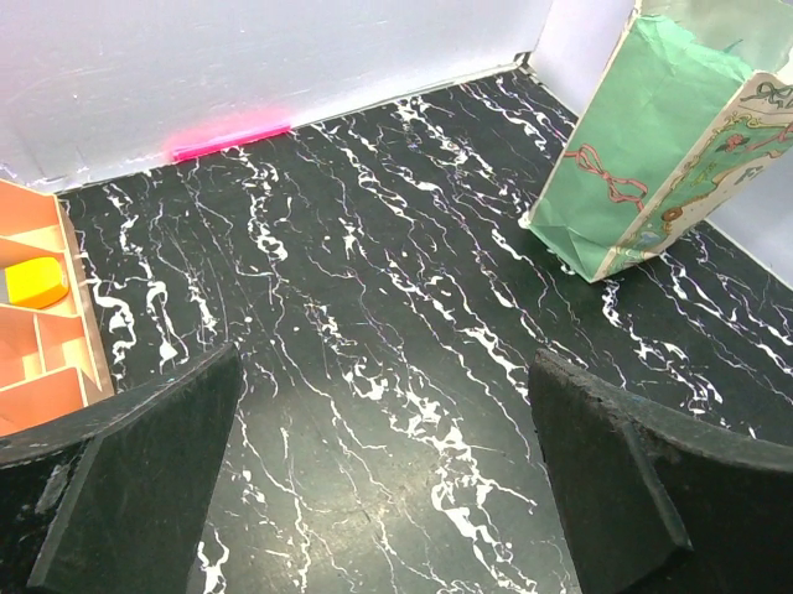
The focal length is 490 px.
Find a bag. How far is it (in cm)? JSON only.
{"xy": [687, 118], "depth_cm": 40.7}
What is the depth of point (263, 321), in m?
0.486
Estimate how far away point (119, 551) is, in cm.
8.4
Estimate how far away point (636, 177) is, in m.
0.464
